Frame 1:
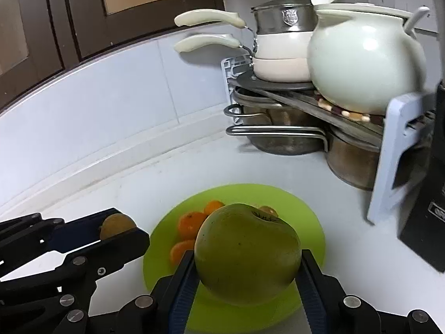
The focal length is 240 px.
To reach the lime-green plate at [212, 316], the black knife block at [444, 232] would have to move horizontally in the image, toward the left.
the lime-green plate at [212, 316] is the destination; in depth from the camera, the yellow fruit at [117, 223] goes farther
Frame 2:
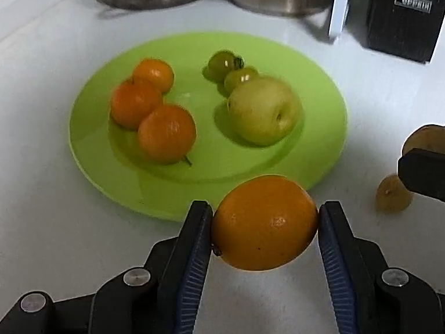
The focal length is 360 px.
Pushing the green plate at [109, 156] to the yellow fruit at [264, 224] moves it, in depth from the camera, closer
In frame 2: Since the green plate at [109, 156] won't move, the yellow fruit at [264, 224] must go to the left in the image to meet it.
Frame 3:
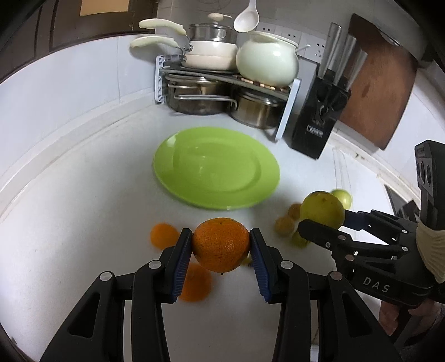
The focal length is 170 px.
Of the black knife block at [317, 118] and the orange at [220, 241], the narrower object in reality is the orange.
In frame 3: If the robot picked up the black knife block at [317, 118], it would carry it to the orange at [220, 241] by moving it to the left in the frame.
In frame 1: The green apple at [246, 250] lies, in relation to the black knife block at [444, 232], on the left side of it in the image.
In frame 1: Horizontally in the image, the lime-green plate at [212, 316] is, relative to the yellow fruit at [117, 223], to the right.
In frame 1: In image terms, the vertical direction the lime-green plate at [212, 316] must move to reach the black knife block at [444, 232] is up.
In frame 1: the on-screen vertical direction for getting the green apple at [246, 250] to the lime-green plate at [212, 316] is down
